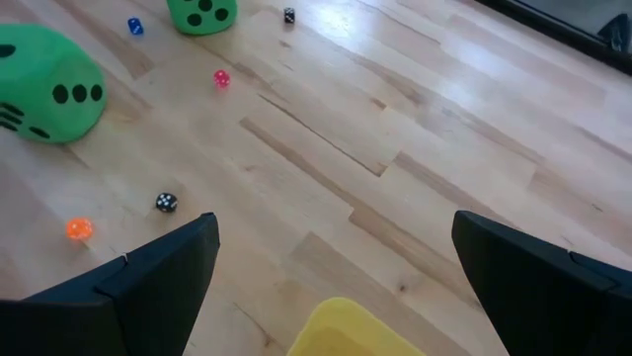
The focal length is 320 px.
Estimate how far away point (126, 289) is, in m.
0.061
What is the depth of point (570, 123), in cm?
38.5
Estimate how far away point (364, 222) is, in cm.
30.4
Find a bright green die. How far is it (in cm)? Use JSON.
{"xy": [51, 77], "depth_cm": 27.1}
